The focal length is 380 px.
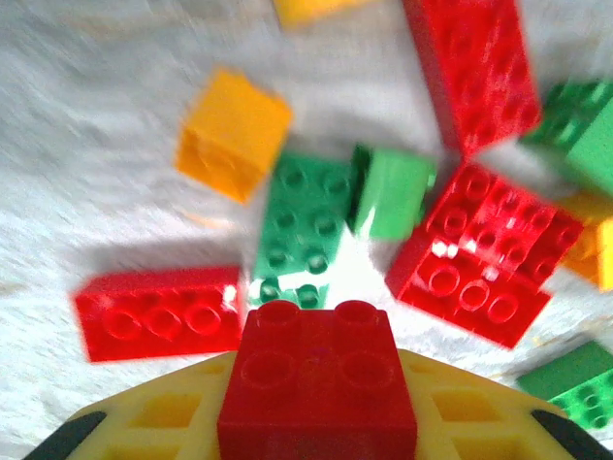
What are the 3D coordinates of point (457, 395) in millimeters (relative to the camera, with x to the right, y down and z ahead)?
(28, 30, 69)

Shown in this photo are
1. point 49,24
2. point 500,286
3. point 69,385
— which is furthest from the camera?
point 69,385

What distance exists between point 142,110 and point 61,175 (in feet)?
0.140

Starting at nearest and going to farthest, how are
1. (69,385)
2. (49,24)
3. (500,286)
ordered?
(49,24)
(500,286)
(69,385)

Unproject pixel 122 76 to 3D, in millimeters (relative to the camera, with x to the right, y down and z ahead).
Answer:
(-69, -58, 142)

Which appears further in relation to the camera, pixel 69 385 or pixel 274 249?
pixel 69 385

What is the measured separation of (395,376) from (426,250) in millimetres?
91

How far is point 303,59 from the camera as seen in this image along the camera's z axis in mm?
146

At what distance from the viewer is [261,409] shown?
0.061m

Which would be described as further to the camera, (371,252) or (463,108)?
(371,252)

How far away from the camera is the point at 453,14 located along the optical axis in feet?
0.419

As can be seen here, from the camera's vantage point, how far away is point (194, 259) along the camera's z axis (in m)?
0.168

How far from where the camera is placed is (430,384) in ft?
0.231

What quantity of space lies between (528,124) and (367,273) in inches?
3.49

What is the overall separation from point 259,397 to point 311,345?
0.058ft

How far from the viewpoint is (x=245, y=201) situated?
0.149 metres

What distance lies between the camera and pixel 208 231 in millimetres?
164

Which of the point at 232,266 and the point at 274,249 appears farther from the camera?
the point at 232,266

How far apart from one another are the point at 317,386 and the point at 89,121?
136mm

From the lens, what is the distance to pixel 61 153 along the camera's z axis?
14.9cm

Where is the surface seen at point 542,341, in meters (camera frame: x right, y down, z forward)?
(0.125, 0.059, 0.198)

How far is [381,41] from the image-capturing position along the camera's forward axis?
146 millimetres

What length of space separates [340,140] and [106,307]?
0.378 feet
